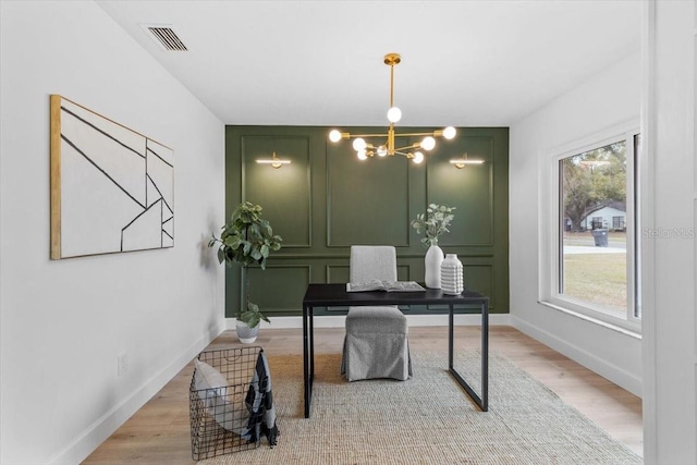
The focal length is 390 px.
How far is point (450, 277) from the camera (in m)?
2.66
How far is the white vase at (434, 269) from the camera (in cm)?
285.7
